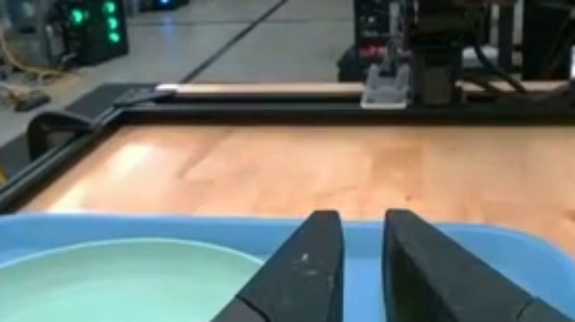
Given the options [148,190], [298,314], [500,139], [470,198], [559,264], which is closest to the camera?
[298,314]

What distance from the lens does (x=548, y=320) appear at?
0.228 feet

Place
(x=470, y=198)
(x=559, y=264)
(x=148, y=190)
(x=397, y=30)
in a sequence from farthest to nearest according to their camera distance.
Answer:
(x=397, y=30)
(x=148, y=190)
(x=470, y=198)
(x=559, y=264)

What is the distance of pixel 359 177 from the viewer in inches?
24.61

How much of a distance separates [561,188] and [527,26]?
46.8 centimetres

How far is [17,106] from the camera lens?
155.73 inches

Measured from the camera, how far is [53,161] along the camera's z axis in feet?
2.203

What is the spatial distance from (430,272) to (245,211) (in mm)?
495

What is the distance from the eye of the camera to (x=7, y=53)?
14.857 ft

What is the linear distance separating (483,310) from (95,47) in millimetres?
5126

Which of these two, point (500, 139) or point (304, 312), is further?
point (500, 139)

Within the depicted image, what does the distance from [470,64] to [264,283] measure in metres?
0.753

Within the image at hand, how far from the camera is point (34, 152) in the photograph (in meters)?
0.756

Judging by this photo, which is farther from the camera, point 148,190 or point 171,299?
point 148,190

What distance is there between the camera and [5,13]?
15.497 ft

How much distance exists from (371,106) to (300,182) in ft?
0.574

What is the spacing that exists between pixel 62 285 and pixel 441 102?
46.4 centimetres

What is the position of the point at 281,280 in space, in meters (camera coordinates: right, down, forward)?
(-0.001, 0.014, 0.081)

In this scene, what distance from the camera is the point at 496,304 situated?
7.3 cm

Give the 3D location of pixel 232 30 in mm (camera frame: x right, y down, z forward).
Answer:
(-425, -1021, 5295)

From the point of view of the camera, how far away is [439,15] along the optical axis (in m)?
0.708

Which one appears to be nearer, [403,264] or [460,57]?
[403,264]

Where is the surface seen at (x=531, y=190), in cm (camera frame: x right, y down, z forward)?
(20.7, 2.5, 57.6)
